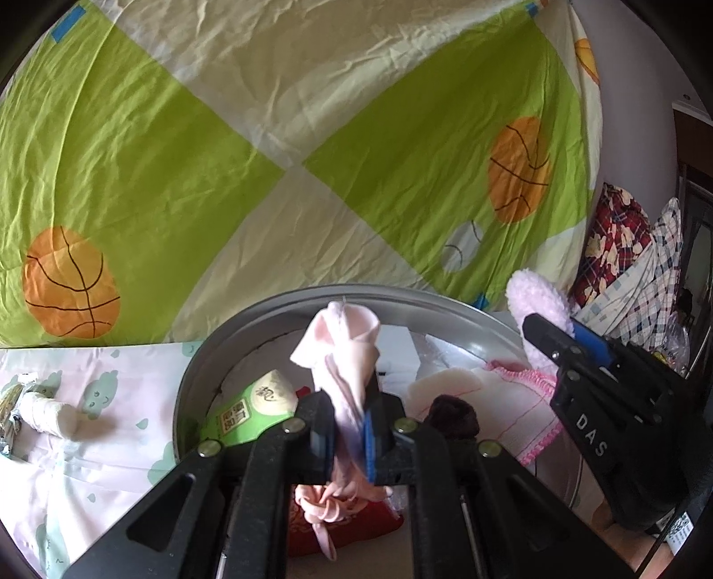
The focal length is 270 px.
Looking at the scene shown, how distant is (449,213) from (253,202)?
0.707ft

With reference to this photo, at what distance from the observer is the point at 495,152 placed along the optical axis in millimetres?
262

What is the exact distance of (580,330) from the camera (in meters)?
0.128

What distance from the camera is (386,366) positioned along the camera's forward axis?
0.232 m

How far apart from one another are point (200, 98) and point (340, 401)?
0.736ft

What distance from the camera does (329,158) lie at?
0.214m

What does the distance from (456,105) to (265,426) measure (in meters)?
0.337

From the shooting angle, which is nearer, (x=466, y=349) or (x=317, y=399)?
(x=317, y=399)

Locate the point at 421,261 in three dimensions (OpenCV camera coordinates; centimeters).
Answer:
(8.7, -5.1, 31.3)

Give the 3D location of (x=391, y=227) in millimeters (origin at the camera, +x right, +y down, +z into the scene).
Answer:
(47, -83, 283)

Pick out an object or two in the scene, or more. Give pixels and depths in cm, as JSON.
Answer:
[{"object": "green-labelled packet", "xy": [250, 410], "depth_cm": 13.8}, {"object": "round metal basin", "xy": [232, 339], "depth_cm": 20.1}, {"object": "thin pink cloth", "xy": [343, 348], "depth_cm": 10.2}]

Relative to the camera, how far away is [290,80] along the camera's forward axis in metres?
0.158

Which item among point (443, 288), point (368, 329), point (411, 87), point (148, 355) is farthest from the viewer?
point (443, 288)

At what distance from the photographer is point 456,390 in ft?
0.605

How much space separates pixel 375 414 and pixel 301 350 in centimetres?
4.7

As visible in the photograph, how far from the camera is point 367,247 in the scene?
11.34 inches

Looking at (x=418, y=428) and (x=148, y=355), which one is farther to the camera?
(x=148, y=355)

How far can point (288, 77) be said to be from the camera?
15.6 centimetres
